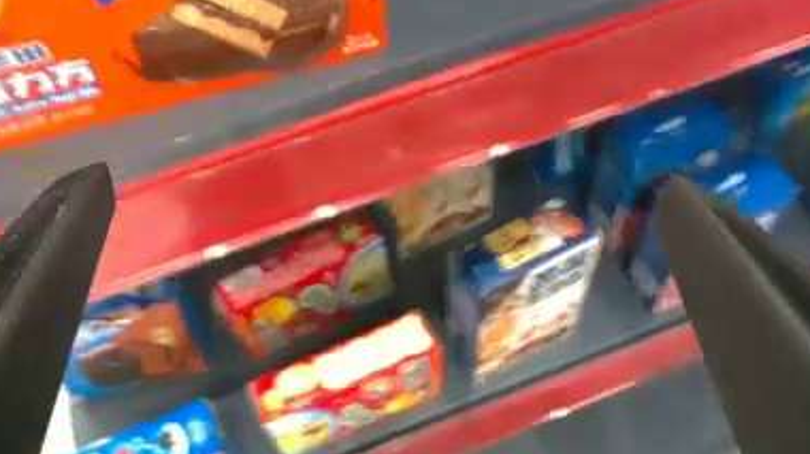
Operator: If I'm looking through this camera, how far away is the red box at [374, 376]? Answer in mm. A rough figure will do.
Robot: 539 millimetres
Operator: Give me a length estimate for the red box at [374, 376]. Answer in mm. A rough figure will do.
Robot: 149 millimetres
